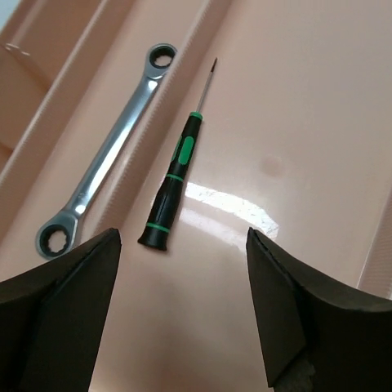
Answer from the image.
- Need depth of the wrench seen at (102,159) from the camera. No need to be exact.
- Looks like 29 cm.
- Which sits in front relative to the camera, the screwdriver seen at (172,192) or point (61,196)?
- Pretty sure it's the screwdriver seen at (172,192).
- What's the distance from my viewpoint to point (215,211)? No need to be exact.
- Approximately 22 cm.
